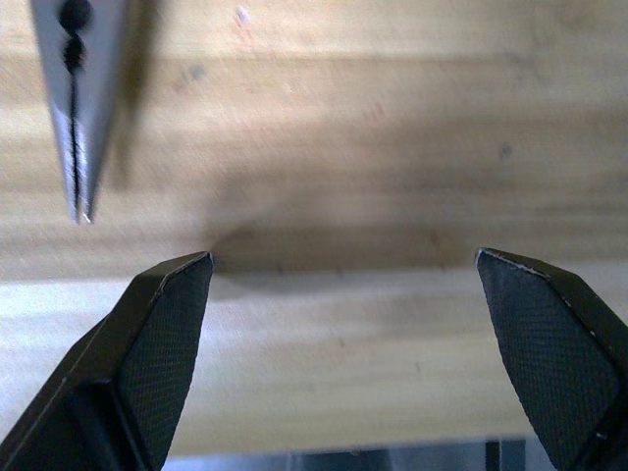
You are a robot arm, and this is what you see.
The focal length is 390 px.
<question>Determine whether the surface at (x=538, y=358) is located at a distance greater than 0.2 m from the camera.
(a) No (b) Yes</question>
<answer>(a) No</answer>
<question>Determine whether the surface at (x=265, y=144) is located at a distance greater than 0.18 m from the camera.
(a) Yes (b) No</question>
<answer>(b) No</answer>
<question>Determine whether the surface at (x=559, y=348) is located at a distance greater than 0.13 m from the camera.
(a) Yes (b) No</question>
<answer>(b) No</answer>
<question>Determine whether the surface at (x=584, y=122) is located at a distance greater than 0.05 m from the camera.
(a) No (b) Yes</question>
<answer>(b) Yes</answer>
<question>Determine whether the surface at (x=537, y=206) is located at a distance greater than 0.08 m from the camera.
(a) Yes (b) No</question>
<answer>(a) Yes</answer>
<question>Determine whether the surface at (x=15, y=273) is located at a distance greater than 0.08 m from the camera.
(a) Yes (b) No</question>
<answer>(a) Yes</answer>
